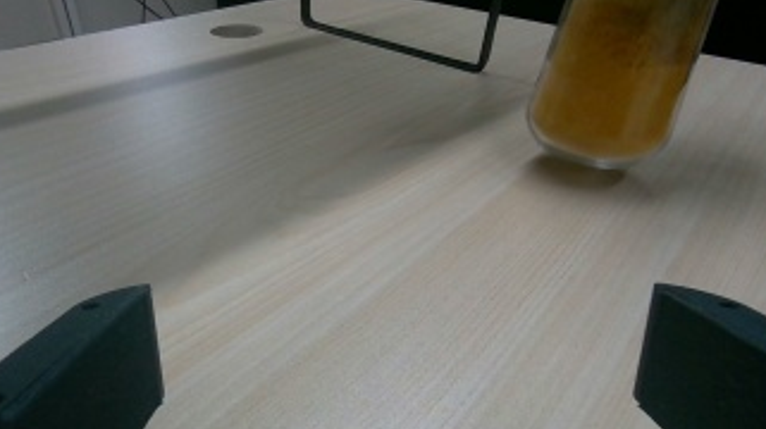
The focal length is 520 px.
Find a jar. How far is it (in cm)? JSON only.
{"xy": [616, 75], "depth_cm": 25.9}
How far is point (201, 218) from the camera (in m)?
0.26
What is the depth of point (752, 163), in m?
0.33
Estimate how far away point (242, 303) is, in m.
0.21
